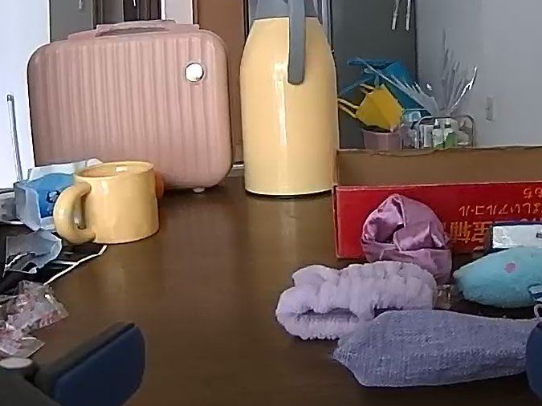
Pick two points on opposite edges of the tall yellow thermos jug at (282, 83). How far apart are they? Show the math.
Real size ≈ 13.7 cm
Opposite edges: (239, 83), (336, 83)
Size in pixels = 336 − 239 = 97 px
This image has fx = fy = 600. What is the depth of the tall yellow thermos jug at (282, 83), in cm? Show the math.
Depth = focal length × real size ÷ size in pixels = 600 × 13.7 ÷ 97 = 84.7 cm
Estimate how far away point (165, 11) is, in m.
5.070
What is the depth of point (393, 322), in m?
0.335
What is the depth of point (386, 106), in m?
3.060
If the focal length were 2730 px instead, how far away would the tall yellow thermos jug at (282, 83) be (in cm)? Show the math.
Depth = focal length × real size ÷ size in pixels = 2730 × 13.7 ÷ 97 = 385.6 cm
